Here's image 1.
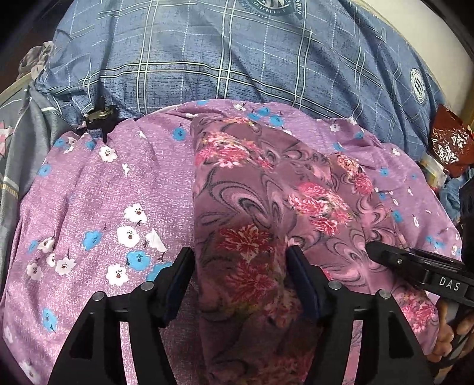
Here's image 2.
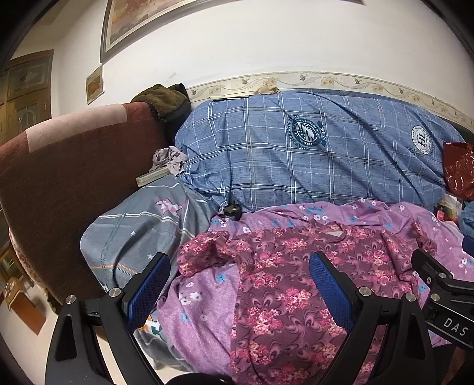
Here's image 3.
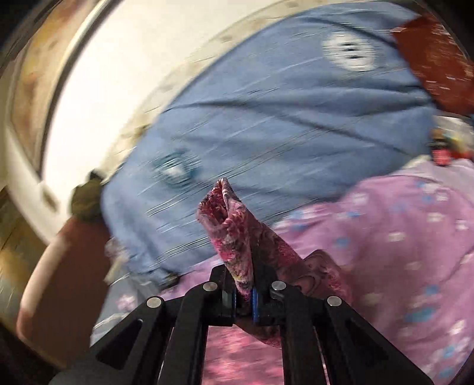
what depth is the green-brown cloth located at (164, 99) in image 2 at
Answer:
78.3 cm, roughly.
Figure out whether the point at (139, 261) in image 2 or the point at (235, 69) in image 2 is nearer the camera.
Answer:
The point at (139, 261) in image 2.
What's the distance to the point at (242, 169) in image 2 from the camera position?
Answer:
The point at (242, 169) in image 2 sits about 63.0 cm away.
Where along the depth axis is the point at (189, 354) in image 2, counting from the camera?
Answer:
The camera is 26.9 cm from the point at (189, 354) in image 2.
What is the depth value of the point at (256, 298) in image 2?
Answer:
About 37.4 cm.
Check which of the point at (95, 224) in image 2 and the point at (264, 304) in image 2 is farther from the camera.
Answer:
The point at (95, 224) in image 2 is the more distant one.
